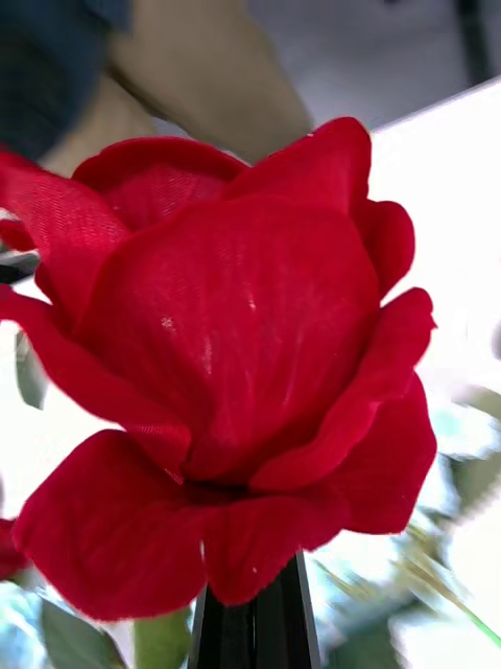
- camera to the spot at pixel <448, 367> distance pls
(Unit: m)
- ~0.259 m.
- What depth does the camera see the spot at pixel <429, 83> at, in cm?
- ~104.8 cm.
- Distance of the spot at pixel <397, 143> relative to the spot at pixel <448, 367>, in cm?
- ~17.3 cm.
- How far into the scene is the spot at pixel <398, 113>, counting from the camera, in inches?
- ~42.4 in.
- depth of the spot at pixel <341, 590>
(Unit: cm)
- ~26.7 cm.
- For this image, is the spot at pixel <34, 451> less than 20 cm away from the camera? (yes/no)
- No.
